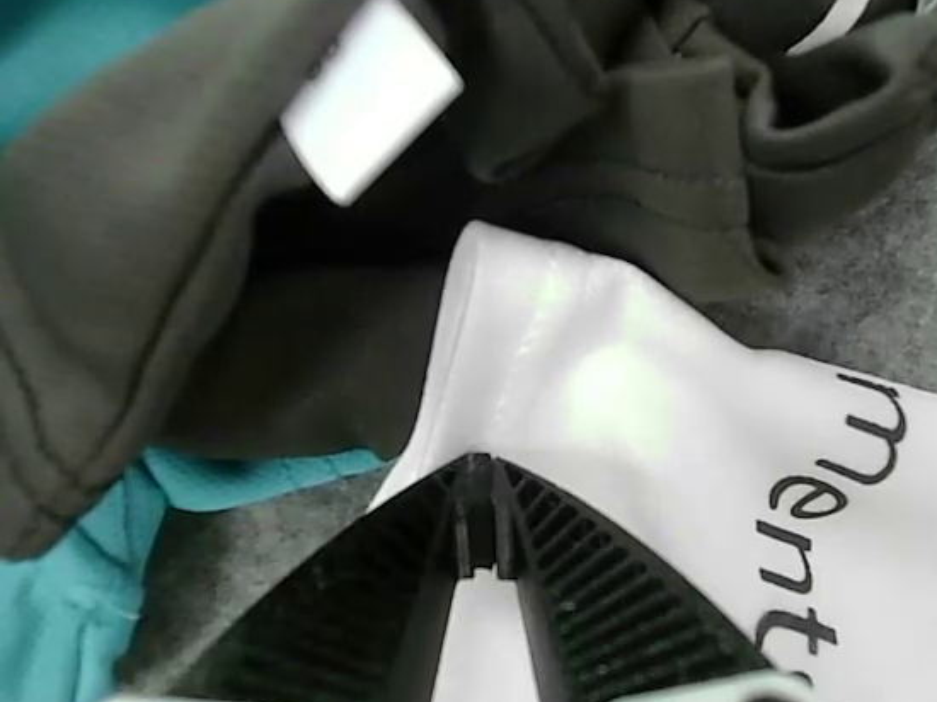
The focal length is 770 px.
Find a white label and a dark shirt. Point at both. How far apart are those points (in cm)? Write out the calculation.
White label: at (367, 94), depth: about 7.0 cm
Dark shirt: at (171, 205), depth: about 7.0 cm
Offset across the image: about 2.0 cm
Depth offset = 7.0 - 7.0 = 0.0 cm
Straight-line distance = sqrt(offset across the image^2 + depth offset^2) = sqrt(2.0^2 + 0.0^2) = 2.0 cm
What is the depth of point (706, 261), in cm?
10.5
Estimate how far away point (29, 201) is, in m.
0.076
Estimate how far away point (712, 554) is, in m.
0.138
